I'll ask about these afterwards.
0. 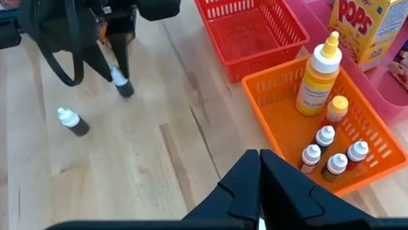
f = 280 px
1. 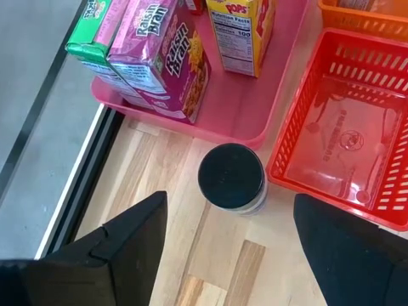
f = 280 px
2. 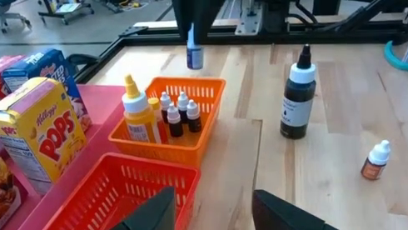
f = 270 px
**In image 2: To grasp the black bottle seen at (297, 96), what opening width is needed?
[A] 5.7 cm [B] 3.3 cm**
B

